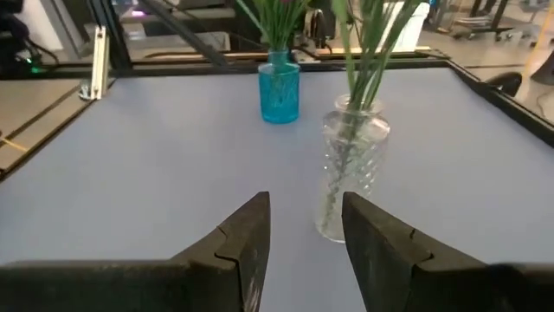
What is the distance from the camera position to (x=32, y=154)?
38.8cm

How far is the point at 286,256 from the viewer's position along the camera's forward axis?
9.94 inches

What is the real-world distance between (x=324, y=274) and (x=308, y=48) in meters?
0.539

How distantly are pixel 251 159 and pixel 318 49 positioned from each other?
40.3 centimetres

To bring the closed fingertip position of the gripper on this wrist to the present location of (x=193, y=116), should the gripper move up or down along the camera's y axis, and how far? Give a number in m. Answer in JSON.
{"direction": "up", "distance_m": 0.087}

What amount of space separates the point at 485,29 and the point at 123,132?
468.3 centimetres

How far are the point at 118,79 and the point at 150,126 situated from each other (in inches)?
10.08

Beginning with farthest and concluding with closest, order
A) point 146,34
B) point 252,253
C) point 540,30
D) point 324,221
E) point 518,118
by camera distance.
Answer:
point 540,30 > point 146,34 > point 518,118 > point 324,221 > point 252,253

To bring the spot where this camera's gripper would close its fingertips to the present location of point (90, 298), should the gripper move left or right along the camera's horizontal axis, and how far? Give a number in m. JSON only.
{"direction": "left", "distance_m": 0.034}

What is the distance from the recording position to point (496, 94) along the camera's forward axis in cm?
48.0

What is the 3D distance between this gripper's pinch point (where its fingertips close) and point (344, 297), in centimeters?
15.2

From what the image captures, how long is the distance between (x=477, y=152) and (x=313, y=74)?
35.3 centimetres

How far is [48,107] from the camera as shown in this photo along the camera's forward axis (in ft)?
1.663

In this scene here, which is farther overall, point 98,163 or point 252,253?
point 98,163

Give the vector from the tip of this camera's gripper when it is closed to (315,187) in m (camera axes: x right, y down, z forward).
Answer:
(0.030, 0.017, 0.217)

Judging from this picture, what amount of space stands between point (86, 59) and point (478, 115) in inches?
33.07

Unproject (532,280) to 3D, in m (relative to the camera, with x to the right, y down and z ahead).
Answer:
(0.031, 0.015, 0.034)

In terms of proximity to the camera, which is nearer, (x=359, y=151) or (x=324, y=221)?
(x=359, y=151)

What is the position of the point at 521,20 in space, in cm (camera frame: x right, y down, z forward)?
(314.6, -179.2, 361.4)

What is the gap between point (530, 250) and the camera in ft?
0.827

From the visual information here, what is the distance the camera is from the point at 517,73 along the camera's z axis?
0.495 m

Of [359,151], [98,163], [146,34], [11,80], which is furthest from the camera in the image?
[146,34]

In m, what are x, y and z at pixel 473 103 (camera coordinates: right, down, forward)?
(0.338, -0.095, 0.486)

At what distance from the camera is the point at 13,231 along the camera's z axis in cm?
27.9

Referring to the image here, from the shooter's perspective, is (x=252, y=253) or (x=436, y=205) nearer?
(x=252, y=253)

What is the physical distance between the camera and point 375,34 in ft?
0.542

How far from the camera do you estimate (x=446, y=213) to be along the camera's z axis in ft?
0.954
